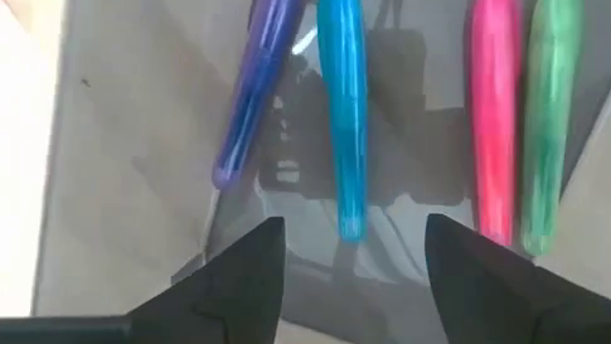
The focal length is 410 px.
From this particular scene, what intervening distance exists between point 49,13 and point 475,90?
16.1cm

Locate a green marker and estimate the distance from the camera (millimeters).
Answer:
(549, 110), 126 millimeters

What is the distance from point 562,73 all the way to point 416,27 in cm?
4.8

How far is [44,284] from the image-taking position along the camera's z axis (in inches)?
7.53

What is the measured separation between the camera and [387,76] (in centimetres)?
14.2

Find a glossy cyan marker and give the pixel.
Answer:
[345, 97]

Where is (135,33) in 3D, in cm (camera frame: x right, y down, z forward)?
(-6.4, -5.2, 15.4)

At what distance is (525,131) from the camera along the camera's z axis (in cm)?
13.3

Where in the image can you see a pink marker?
(493,110)

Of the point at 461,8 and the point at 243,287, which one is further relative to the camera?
the point at 461,8

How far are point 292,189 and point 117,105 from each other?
0.254 ft

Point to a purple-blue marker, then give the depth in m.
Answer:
(260, 59), 0.143 m

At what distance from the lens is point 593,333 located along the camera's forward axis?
0.051 metres

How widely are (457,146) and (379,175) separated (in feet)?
0.098

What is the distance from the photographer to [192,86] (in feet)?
0.511

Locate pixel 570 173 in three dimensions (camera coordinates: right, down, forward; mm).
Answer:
(93, 0, 139)

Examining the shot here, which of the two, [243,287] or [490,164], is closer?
[243,287]

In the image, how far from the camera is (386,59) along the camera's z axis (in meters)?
0.140

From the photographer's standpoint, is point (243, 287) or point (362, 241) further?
point (362, 241)

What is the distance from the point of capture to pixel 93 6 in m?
0.155

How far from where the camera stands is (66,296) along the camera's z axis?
0.191 meters
